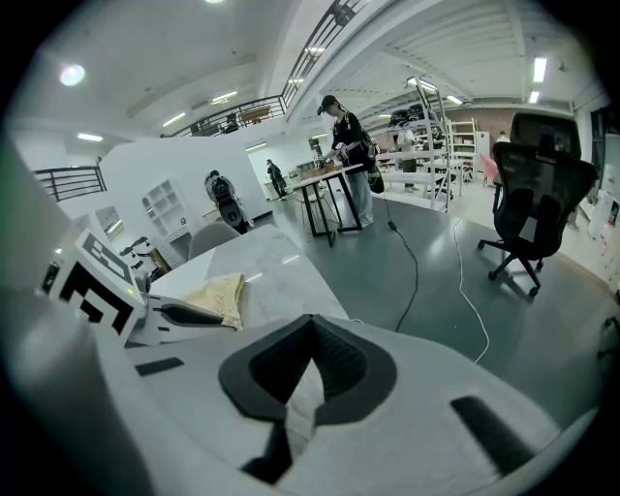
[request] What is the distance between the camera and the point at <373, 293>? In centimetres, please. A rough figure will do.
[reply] 101 centimetres.
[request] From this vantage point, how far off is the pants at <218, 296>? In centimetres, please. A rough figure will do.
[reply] 22 centimetres.
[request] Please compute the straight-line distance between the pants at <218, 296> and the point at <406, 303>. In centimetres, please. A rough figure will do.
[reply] 105 centimetres.
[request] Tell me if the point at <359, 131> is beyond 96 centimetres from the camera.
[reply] Yes.
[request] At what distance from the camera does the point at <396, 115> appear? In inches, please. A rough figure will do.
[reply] 59 inches.
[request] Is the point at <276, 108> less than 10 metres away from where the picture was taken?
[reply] Yes.
